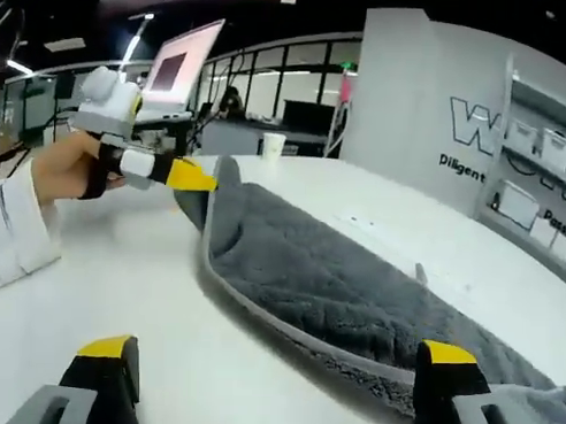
i need the depth for the point at (350,102)
(Unit: metres) Tell me briefly. About 2.46 m from the camera.
Estimate depth: the point at (347,231). (Unit: metres) Tell me briefly. I'd estimate 0.37 m.
So how far away from us is the point at (319,76) in this picture, in metres? Tell me briefly. Approximately 3.62 m.
How far from the camera would you say the point at (322,83) is, in metres? Tell me briefly. It's roughly 3.60 m from the lens.
For the point at (319,102) and the point at (154,395), how much farther from the camera is the first, in metres? Tell me briefly. That's about 3.63 m.
Q: distance between the point at (347,231) and the point at (316,78), in metres? Tell me briefly. Roughly 4.04 m in a straight line.
Along the viewing direction, how far away is the point at (316,78), in metres? Tell me briefly. Estimated at 3.66 m.
